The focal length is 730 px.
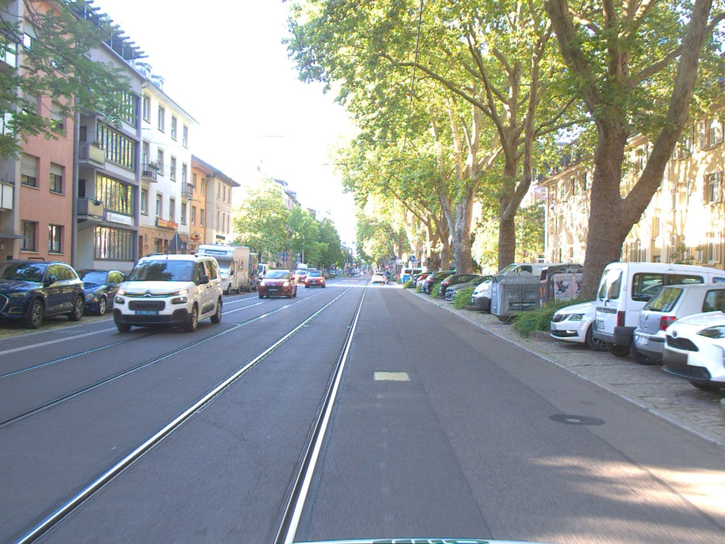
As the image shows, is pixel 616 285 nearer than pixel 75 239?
Yes

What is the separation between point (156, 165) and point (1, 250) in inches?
819

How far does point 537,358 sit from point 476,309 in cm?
1630

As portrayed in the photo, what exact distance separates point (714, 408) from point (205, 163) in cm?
6590

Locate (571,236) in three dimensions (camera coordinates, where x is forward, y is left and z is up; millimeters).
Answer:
(63043, -18204, 2943)

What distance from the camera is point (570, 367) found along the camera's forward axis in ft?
41.1

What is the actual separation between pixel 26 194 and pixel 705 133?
1339 inches

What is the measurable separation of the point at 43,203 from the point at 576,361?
2956 centimetres

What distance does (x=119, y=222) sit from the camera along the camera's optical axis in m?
45.5

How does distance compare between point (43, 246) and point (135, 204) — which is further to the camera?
point (135, 204)

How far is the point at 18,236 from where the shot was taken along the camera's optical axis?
31631mm

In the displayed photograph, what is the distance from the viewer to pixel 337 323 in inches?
819

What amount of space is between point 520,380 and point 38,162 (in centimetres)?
3047

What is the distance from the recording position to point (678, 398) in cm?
930

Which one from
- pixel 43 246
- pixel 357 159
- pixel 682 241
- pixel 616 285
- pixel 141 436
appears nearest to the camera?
pixel 141 436

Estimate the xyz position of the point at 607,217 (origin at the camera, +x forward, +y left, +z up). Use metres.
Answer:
(18.85, -6.39, 1.34)

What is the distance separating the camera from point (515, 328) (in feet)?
65.6

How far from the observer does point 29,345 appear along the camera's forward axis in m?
14.5

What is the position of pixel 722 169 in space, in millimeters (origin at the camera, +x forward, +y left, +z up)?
(36301, -18251, 4935)

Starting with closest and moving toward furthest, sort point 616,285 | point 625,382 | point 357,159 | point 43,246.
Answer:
point 625,382
point 616,285
point 43,246
point 357,159

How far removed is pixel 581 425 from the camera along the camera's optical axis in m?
7.74

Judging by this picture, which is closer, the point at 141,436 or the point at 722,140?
the point at 141,436

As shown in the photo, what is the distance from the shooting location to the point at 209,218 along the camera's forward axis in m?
70.0
